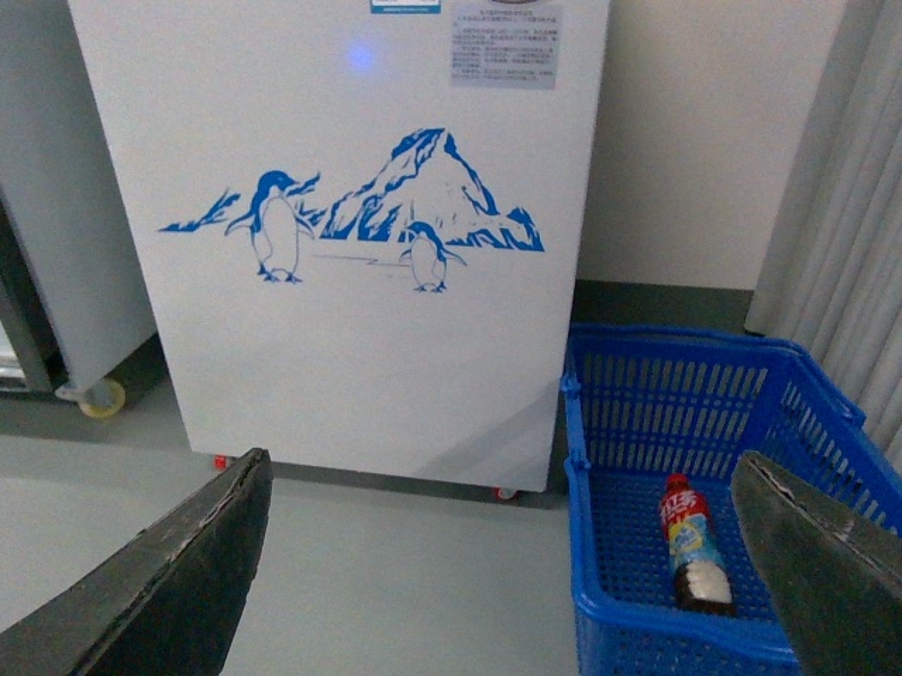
How much approach distance remains between the fingertips and the blue plastic basket near (620, 626)? Reply in plain English. Estimated 8.0 inches.
What side-to-side motion aligns the claw with the blue plastic basket near (620, 626)? Reply in plain English. Close to 5.1 inches to the right.
In the gripper frame, how far must I translate up or down so I'm aligned with the blue plastic basket near (620, 626)? Reply in plain English. Shift 14.1 inches down to line up.
